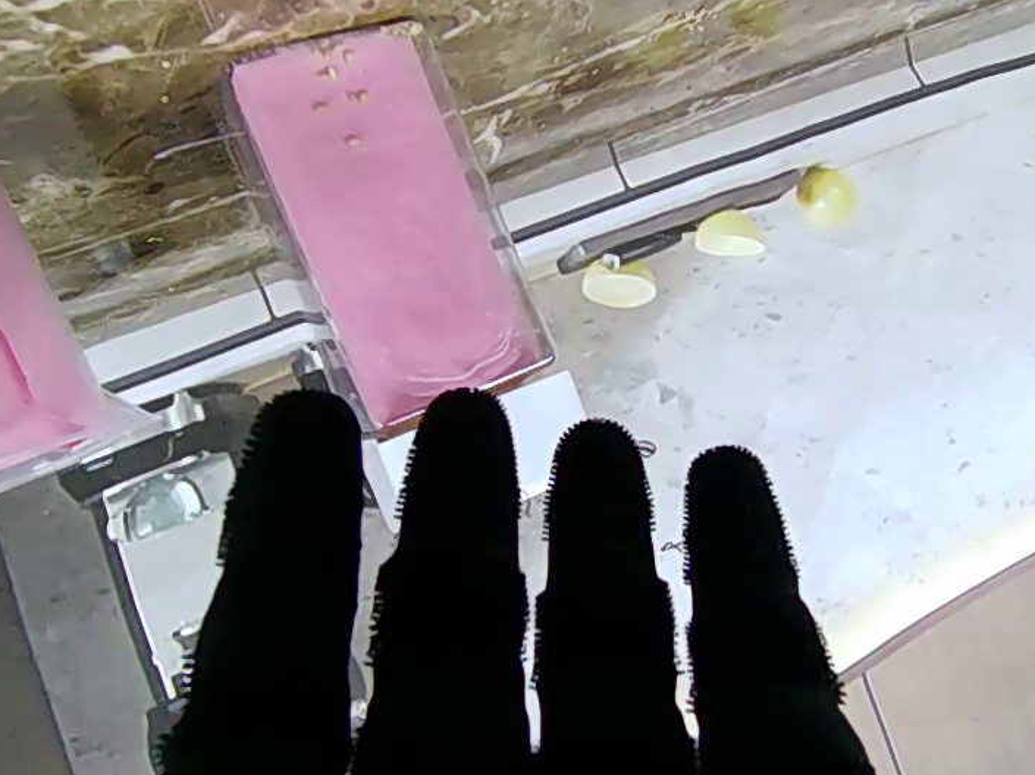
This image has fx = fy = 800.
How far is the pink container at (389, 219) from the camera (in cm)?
21.6
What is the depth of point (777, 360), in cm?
52.0
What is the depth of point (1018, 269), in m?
0.553
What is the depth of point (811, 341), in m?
0.525
